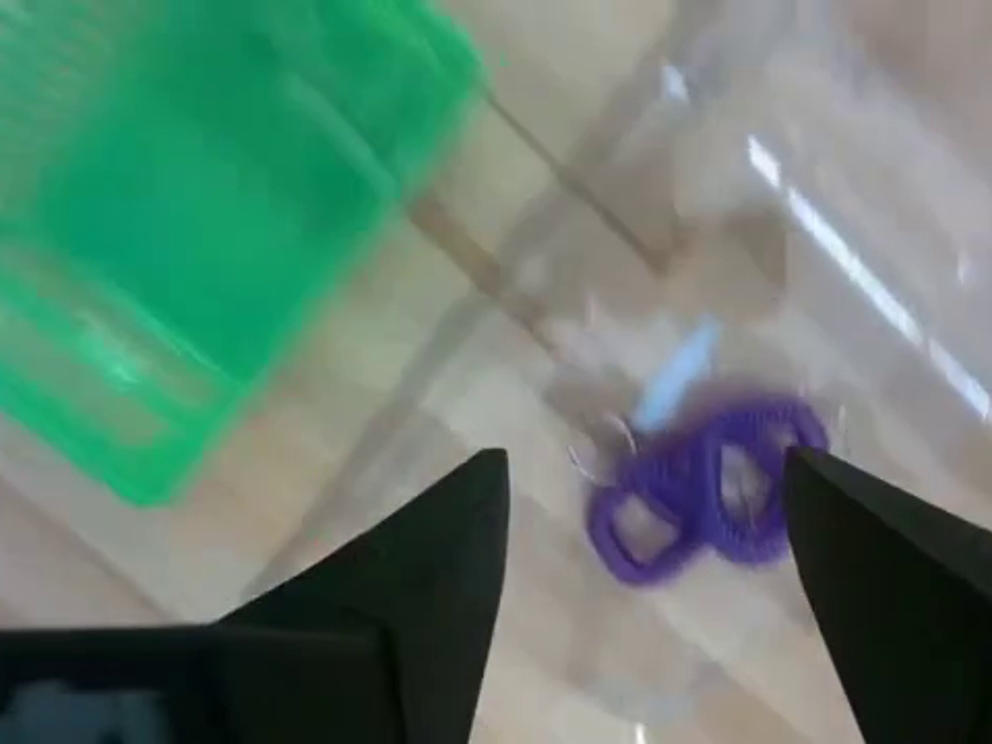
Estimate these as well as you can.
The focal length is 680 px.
am i left of the purple keychains at x=703, y=492
Answer yes or no. -> yes
How far does the hand have to reach forward to get level with the purple keychains at x=703, y=492? (in centimetres) -> roughly 11 cm
My hand camera: how far up or down to the purple keychains at x=703, y=492 from my aim? (in centimetres) -> down 7 cm
